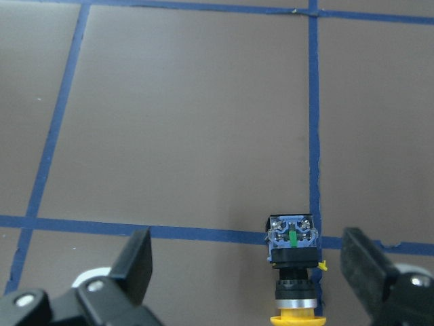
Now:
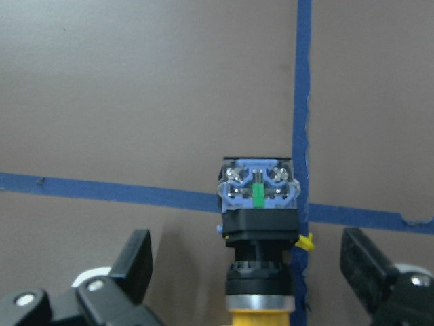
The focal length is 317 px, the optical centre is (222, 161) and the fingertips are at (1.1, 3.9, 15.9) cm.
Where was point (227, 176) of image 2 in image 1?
[273, 227]
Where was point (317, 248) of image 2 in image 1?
[328, 268]
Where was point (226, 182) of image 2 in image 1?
[272, 231]
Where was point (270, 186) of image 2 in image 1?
[299, 232]
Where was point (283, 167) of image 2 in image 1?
[306, 219]
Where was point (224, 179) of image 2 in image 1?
[271, 229]
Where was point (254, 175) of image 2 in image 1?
[289, 226]
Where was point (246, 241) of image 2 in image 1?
[287, 268]
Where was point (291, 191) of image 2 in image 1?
[312, 235]
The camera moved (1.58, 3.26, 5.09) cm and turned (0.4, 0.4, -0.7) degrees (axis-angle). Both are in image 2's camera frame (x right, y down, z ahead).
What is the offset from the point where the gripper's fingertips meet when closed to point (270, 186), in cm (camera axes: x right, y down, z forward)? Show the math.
Match in image 1: (299, 232)
Lens distortion: small
Corrected for the turn = (299, 232) rotated by (-0.4, -0.4, 0.7) degrees = (296, 235)
Shift in y = 235 - 186 = 49 px
Pixels from centre = 235 - 161 = 74 px
Depth = (focal length · move down - pixels from centre · move ahead) / shift = (317 · 3.26 - 74 · 5.09) / 49 = (1033.42 - 376.66) / 49 = 656.76 / 49 = 13.4 cm
Right of the camera = (x - centre x) · depth / focal length = (270 - 222) · 13.4 / 317 = 2.0 cm
Down from the camera = (y - centre y) · depth / focal length = (186 - 161) · 13.4 / 317 = 1.1 cm
Offset = (right, down, depth) - fingertips = (2.0, 1.1, 13.4) - (1.1, 3.9, 15.9) = (0.9, -2.8, -2.5) cm
Between the fingers? no
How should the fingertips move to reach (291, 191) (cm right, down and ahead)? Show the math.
Match in image 1: (312, 235)
Lens distortion: small
Corrected for the turn = (312, 235) rotated by (-0.4, -0.4, 0.7) degrees = (309, 238)
Shift in y = 238 - 191 = 47 px
Pixels from centre = 238 - 161 = 77 px
Depth = (focal length · move down - pixels from centre · move ahead) / shift = (317 · 3.26 - 77 · 5.09) / 47 = (1033.42 - 391.93) / 47 = 641.49 / 47 = 13.6 cm
Right of the camera = (x - centre x) · depth / focal length = (291 - 222) · 13.6 / 317 = 3.0 cm
Down from the camera = (y - centre y) · depth / focal length = (191 - 161) · 13.6 / 317 = 1.3 cm
Offset = (right, down, depth) - fingertips = (3.0, 1.3, 13.6) - (1.1, 3.9, 15.9) = (1.9, -2.6, -2.3) cm
Between the fingers? no
